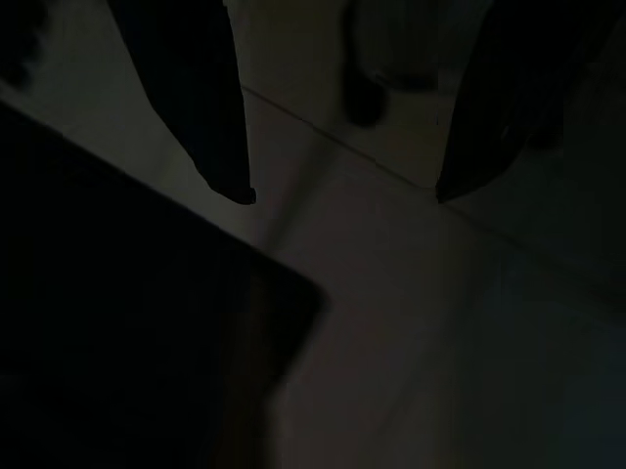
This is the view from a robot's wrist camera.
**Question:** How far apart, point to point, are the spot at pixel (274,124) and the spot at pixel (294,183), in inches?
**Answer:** 4.1

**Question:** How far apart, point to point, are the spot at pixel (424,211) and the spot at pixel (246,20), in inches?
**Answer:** 17.1

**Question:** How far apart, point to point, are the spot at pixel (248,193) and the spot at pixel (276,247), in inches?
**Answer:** 22.5

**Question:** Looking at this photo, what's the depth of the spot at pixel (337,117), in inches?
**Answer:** 25.2

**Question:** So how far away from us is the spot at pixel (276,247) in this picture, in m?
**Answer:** 0.678

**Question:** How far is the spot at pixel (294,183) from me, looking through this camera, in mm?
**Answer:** 660

